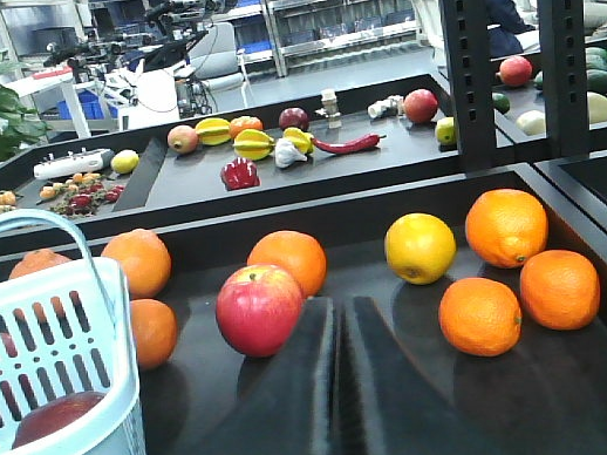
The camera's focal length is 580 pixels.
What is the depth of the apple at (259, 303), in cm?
59.2
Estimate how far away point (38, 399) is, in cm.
56.2
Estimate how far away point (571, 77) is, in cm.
79.3
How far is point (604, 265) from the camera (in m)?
0.550
